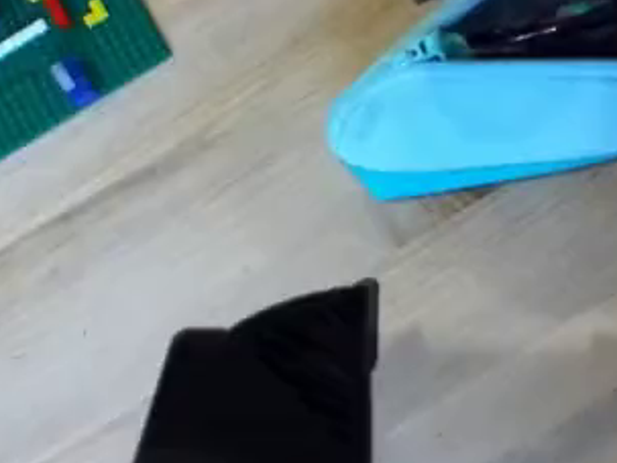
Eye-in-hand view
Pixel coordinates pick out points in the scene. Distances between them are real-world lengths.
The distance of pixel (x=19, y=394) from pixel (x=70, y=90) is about 19.8 centimetres.
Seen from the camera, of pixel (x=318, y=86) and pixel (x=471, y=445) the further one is pixel (x=318, y=86).
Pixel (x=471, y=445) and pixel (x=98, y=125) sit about 32.0 centimetres from each other.
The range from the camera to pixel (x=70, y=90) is 50.9 centimetres.
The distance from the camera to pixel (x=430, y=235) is 45.5 centimetres.
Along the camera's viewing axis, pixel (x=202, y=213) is 48.8 centimetres out.
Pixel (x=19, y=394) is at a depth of 48.6 centimetres.
